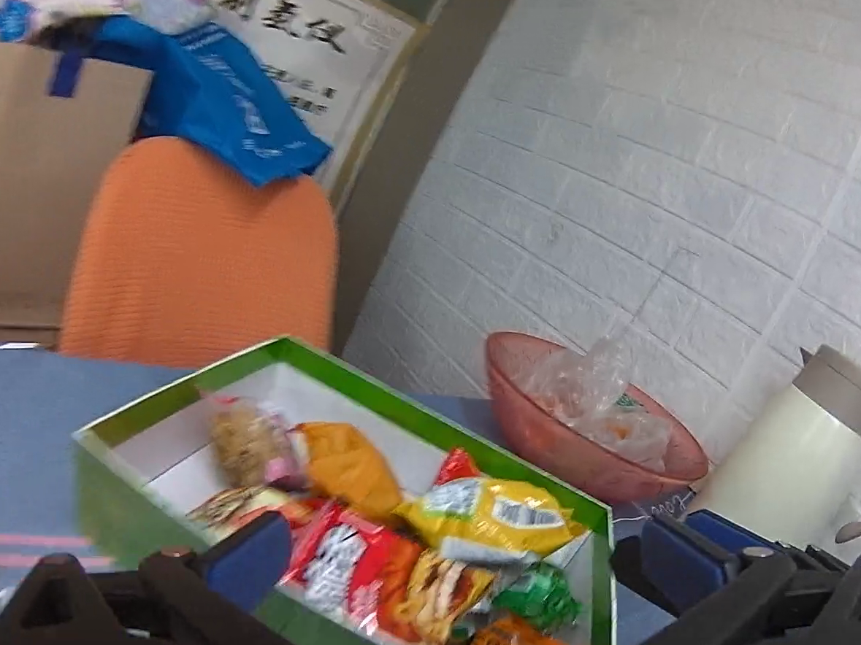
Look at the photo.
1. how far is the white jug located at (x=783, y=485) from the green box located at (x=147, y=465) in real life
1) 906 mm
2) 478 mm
2
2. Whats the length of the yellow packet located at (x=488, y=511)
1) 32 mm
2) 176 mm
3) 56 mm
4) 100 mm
4
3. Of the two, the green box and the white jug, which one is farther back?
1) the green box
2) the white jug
2
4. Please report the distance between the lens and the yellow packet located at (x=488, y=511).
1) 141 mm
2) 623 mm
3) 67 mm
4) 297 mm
4
